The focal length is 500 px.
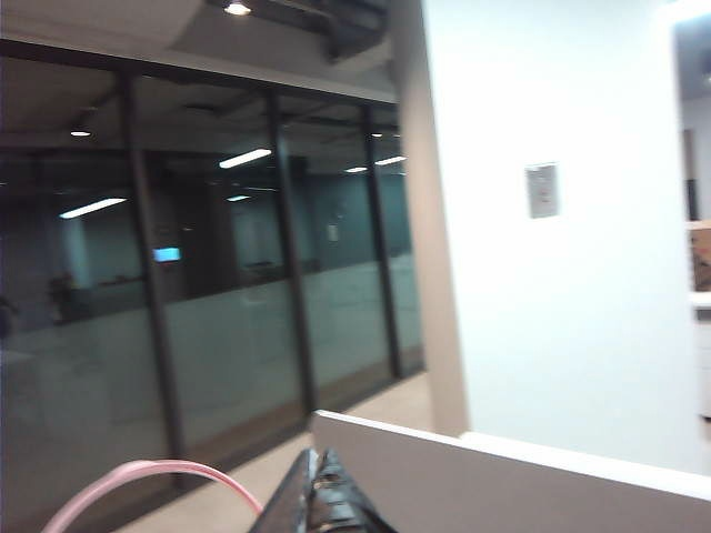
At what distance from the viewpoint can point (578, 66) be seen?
198.4cm

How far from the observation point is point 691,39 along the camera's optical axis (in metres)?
4.669

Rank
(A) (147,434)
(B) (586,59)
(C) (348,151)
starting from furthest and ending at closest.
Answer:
1. (C) (348,151)
2. (A) (147,434)
3. (B) (586,59)

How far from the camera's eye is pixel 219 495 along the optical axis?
2.963m

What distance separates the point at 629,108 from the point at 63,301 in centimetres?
286.2

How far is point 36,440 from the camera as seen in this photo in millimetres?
2554

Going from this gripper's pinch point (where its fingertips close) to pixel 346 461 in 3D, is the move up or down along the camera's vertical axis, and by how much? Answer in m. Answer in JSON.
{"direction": "down", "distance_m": 0.322}

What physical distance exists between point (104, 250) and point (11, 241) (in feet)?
1.461

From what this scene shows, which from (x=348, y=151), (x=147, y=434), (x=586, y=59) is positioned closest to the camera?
(x=586, y=59)

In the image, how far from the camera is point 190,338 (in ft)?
10.390

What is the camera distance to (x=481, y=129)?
2.011 m

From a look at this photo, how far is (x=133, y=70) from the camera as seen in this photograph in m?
2.903

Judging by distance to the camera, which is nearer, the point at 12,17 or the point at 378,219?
the point at 12,17

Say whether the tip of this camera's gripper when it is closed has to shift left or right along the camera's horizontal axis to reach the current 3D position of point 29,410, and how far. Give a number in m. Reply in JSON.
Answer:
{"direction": "left", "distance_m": 1.662}

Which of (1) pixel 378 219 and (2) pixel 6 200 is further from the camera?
(1) pixel 378 219

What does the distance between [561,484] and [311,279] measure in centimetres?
330.1

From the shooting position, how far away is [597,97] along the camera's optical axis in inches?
78.56

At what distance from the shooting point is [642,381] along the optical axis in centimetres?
209.5

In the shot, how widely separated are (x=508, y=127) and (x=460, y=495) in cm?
159.4

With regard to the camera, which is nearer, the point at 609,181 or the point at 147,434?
the point at 609,181

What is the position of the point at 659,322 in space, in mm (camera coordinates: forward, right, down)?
(2077, 1215, 236)

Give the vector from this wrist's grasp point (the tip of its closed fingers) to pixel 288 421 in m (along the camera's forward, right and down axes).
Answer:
(3.565, -0.524, 1.095)

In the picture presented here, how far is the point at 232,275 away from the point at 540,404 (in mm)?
2149

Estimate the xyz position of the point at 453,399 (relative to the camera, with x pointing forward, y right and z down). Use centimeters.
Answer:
(228.5, 41.5, 60.7)

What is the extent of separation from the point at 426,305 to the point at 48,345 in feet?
6.473

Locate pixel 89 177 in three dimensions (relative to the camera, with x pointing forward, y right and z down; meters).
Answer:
(2.883, -1.546, -0.499)

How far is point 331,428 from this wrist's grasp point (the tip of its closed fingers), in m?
0.886
